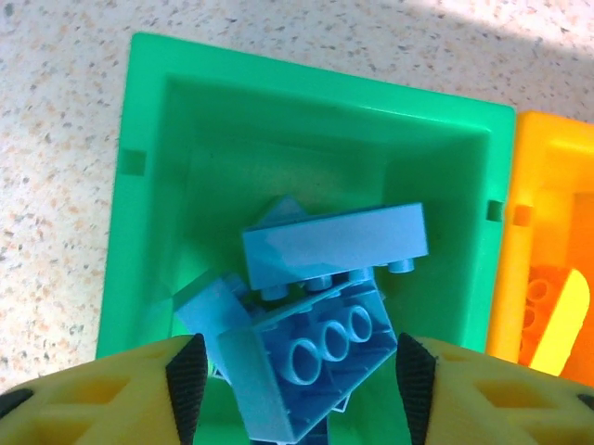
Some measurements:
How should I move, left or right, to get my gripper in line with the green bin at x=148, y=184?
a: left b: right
a
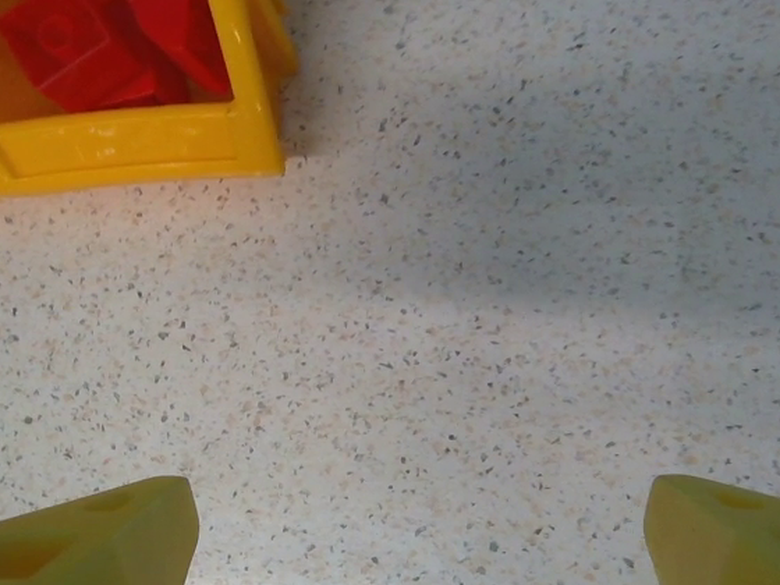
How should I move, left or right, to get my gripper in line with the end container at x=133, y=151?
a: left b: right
a
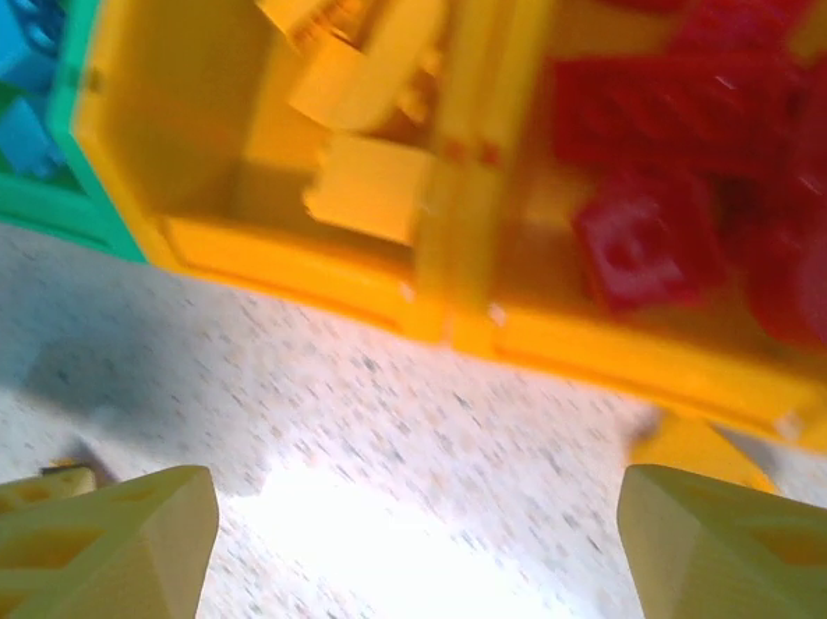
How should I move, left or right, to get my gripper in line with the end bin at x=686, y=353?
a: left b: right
b
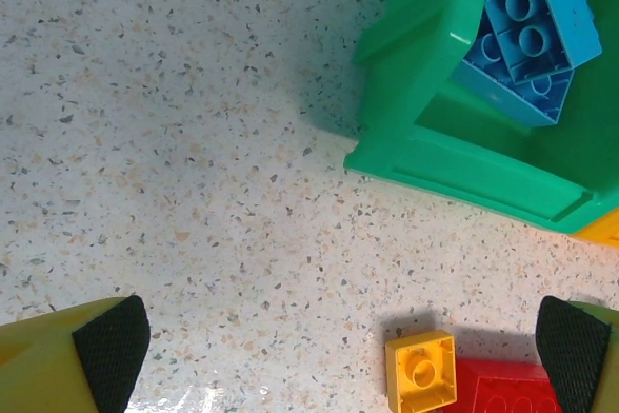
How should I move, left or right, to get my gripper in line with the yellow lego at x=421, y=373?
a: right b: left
a
